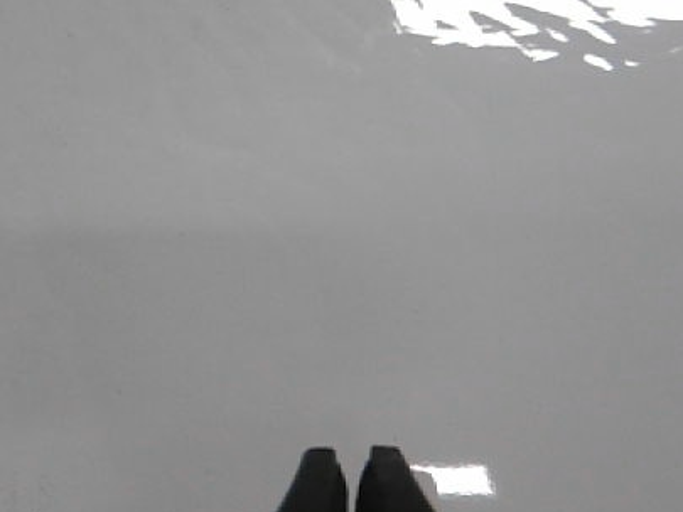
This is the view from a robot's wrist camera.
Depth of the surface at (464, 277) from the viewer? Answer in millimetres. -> 163 mm
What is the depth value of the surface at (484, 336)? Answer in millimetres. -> 161 mm
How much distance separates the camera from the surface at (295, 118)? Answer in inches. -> 6.7 in
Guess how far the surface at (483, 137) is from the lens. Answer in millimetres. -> 168 mm
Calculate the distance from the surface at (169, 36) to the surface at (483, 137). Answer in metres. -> 0.068 m
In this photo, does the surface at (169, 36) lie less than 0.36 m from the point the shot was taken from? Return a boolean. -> True
